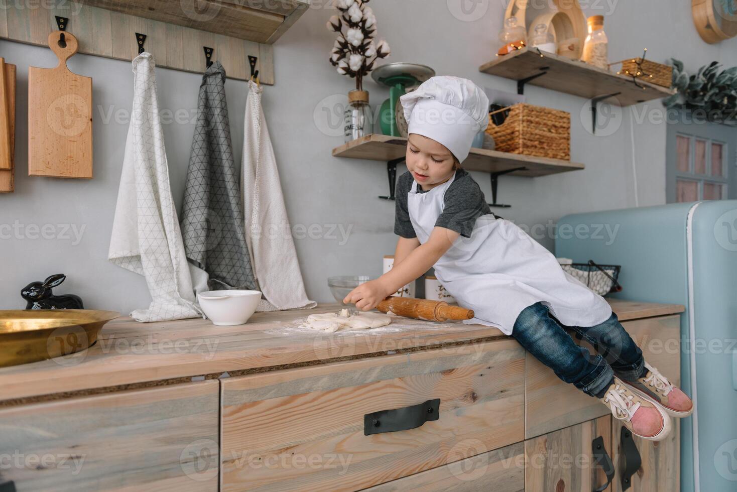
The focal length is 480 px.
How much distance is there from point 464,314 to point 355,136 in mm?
677

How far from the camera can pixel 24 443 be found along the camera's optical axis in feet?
2.05

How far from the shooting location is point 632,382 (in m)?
1.27

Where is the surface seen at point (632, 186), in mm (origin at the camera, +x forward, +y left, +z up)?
(2402, -1323, 301)

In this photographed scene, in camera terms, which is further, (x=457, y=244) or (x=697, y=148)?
(x=697, y=148)

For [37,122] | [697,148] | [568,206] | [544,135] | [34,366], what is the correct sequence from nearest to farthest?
[34,366], [37,122], [544,135], [568,206], [697,148]

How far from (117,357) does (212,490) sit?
260 mm

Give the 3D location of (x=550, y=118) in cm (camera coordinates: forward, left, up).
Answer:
(174, -66, 46)

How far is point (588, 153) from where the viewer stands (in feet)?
7.36

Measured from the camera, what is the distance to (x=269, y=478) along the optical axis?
80cm

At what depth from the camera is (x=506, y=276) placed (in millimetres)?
1207

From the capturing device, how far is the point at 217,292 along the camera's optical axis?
1.16m

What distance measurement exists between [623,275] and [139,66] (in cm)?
168

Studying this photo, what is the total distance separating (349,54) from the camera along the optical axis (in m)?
1.48

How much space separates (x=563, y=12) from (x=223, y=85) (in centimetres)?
145

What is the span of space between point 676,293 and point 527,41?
1.08 meters

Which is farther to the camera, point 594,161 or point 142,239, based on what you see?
point 594,161

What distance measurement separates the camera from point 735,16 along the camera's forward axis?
274 cm

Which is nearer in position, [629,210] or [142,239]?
[142,239]

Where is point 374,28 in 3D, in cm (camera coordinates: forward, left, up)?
(142, -2, 65)

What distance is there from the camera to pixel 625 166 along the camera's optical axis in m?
2.39

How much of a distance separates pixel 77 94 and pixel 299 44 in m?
0.65

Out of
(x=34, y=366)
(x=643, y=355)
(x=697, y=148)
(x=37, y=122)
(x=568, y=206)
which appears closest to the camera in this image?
(x=34, y=366)
